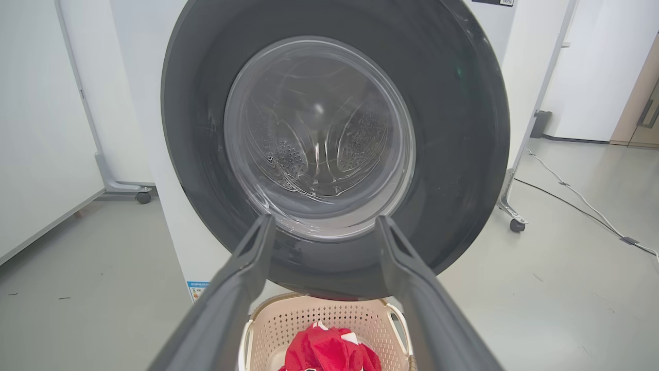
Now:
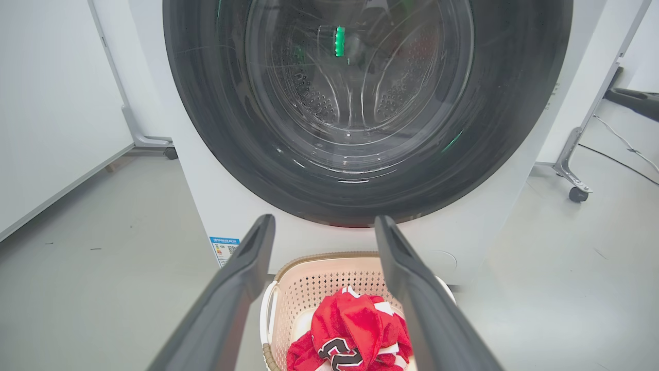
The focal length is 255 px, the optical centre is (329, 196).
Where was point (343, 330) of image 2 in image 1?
[314, 361]
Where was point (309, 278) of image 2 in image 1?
[282, 316]
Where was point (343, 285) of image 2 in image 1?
[314, 320]
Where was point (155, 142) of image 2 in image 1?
[127, 187]
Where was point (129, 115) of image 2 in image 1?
[102, 162]
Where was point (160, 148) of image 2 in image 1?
[132, 193]
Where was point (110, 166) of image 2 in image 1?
[79, 211]
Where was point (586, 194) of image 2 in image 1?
[523, 224]
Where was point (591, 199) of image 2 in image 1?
[529, 229]
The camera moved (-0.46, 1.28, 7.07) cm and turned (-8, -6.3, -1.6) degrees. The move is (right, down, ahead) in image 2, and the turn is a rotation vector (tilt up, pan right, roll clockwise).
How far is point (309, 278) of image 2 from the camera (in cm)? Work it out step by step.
Same point in image 1: (282, 316)
Lens distortion: small
Without the rotation = (282, 316) rotated by (8, 6.3, 1.6) degrees = (310, 273)
Disparity in y = 273 - 278 = -5 px, too small to triangulate
Estimated depth ≈ 46.6 cm
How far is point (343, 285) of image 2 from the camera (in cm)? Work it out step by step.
Same point in image 1: (314, 320)
Lens distortion: small
Without the rotation = (314, 320) rotated by (8, 6.3, 1.6) degrees = (339, 278)
Disparity in y = 278 - 285 = -7 px, too small to triangulate
Estimated depth ≈ 48.8 cm
